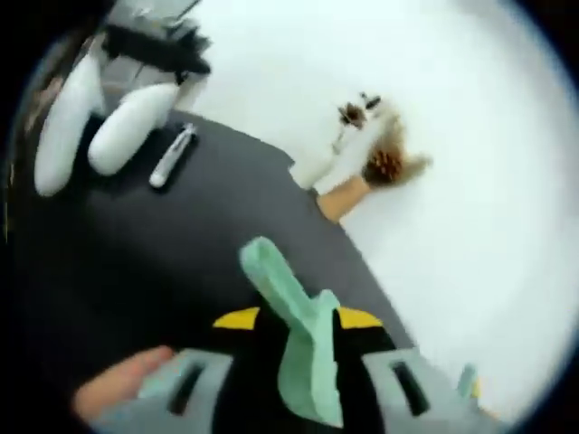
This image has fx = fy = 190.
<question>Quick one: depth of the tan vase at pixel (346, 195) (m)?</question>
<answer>0.480 m from the camera.</answer>
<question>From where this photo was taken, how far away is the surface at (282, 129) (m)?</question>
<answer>The camera is 0.657 m from the surface at (282, 129).</answer>
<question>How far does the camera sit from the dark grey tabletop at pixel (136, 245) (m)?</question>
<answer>Roughly 0.075 m.</answer>
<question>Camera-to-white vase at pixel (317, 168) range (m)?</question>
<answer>0.471 m.</answer>
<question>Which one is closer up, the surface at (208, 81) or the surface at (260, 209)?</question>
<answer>The surface at (260, 209) sits closer.</answer>
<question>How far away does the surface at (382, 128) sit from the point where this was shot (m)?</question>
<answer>0.475 m from the camera.</answer>
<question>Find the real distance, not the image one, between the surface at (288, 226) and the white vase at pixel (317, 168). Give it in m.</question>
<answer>About 0.253 m.</answer>
